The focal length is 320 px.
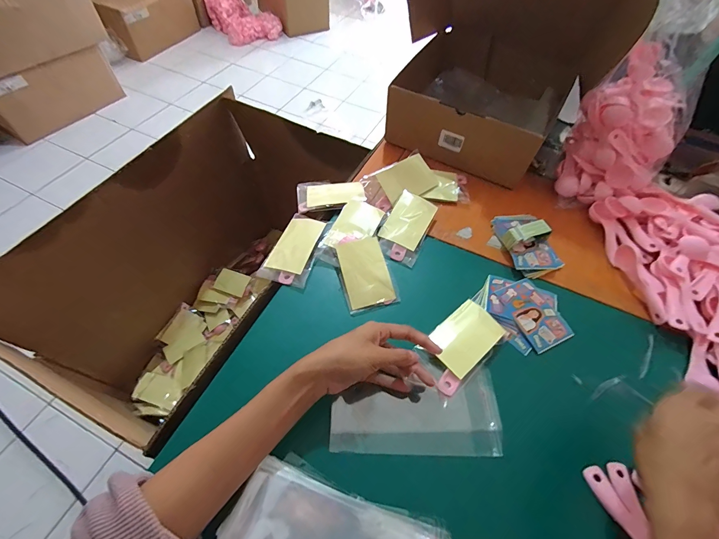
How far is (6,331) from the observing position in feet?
1.631

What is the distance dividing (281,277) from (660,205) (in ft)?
1.897

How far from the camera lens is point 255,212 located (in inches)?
37.20

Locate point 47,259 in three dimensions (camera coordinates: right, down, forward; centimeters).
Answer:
(-49.5, -1.6, 51.2)

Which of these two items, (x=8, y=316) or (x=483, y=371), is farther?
(x=8, y=316)

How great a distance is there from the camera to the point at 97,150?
1.810 metres

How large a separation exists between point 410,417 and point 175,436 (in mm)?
266

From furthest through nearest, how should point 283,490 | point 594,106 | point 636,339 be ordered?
point 594,106 > point 636,339 > point 283,490

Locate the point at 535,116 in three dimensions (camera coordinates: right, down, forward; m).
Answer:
(0.341, -0.297, 0.625)

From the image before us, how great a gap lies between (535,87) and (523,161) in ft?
0.699

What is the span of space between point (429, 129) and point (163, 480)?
1.860 feet

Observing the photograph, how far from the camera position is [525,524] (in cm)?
33.9

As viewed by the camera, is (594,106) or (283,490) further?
(594,106)

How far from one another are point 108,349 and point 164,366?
0.384 ft

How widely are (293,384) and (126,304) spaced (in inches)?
24.05

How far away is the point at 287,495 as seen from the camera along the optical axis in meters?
0.293

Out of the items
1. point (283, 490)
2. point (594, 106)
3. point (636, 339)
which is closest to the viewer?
point (283, 490)

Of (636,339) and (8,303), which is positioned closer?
(636,339)

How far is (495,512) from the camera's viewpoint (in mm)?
365

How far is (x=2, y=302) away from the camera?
0.472 metres

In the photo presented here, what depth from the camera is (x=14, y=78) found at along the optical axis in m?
1.467

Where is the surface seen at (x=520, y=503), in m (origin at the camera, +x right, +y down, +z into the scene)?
(0.178, 0.259, 0.356)

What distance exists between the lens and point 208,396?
35.5cm
